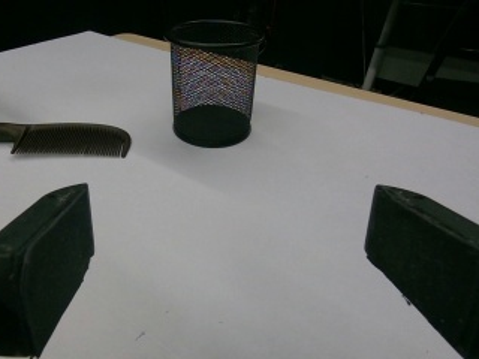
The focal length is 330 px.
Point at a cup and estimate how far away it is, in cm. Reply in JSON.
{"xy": [214, 45], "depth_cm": 25.8}
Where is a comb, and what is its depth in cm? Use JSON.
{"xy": [54, 138], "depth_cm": 31.9}
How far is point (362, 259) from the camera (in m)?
0.215
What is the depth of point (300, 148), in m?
0.320
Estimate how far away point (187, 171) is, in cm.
29.0
